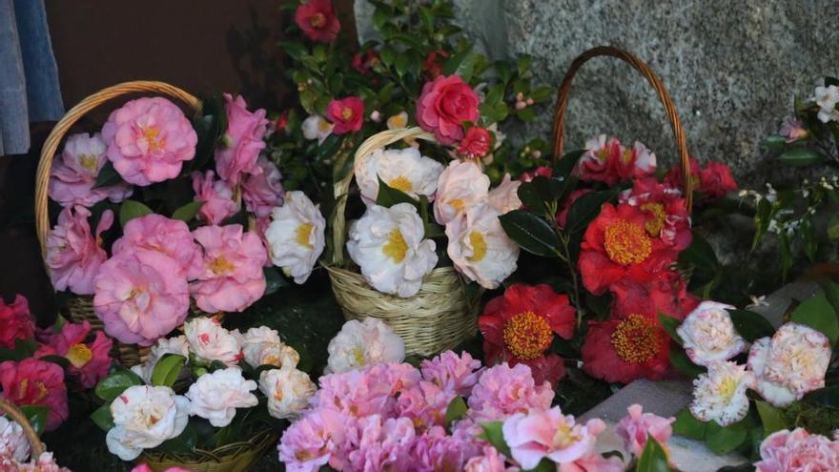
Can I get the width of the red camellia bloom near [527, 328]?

0.11 metres.

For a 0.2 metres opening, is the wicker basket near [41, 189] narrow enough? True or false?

False.

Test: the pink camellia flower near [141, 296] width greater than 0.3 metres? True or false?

False.

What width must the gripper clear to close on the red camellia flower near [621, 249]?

0.09 metres.

